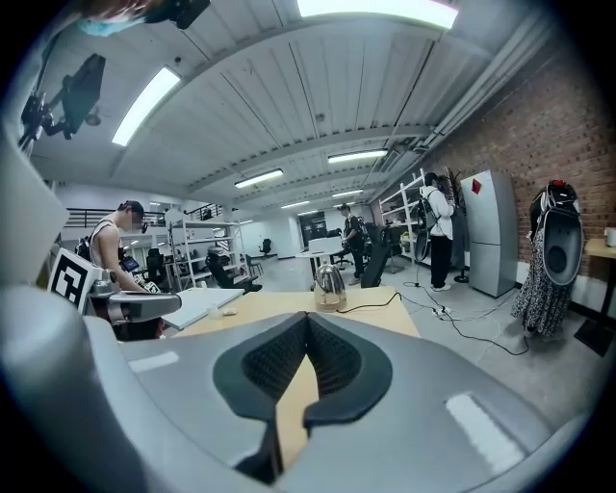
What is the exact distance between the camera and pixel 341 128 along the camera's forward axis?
2.133 meters

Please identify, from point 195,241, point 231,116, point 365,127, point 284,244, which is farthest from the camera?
point 284,244

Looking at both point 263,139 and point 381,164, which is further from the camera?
point 381,164

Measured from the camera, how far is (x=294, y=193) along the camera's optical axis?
15.520ft

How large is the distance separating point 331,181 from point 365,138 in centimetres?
220.0

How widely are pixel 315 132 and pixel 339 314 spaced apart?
271.5 cm

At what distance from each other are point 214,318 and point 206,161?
2959 millimetres

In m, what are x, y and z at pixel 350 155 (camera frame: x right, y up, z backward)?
(0.800, 1.628, -2.491)

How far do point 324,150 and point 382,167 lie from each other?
5.761 feet

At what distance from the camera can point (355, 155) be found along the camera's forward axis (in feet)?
8.157

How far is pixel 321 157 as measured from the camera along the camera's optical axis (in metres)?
3.099

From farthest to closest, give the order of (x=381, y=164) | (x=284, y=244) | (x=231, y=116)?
1. (x=284, y=244)
2. (x=381, y=164)
3. (x=231, y=116)

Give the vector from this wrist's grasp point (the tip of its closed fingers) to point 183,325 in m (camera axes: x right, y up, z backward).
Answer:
(-0.669, -0.406, -0.466)

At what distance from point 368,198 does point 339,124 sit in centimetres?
320.6

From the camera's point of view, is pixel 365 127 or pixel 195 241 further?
pixel 195 241

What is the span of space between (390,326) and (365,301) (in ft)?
0.723

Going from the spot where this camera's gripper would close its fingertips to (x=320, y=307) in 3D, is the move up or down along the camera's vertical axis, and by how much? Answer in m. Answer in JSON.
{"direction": "down", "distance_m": 0.256}

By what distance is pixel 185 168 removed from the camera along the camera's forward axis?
2.266 metres

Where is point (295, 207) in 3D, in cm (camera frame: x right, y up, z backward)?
(-45.3, 117.4, -502.8)

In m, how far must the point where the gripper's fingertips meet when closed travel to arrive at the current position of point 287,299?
0.790

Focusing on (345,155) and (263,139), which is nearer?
(263,139)

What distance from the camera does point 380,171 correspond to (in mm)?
3715

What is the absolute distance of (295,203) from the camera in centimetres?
483.3

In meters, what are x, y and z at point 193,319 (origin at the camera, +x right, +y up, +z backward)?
(-0.657, -0.449, -0.645)

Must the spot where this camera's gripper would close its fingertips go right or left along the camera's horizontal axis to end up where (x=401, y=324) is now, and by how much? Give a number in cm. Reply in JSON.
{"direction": "right", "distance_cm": 33.2}

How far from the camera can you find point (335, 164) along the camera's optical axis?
3546mm

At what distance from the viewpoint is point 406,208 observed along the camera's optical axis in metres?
2.996
